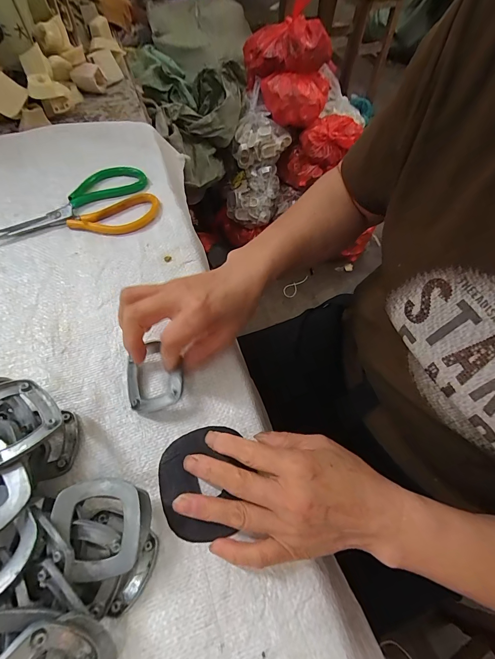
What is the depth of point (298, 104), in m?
1.014
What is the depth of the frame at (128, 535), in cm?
21.9
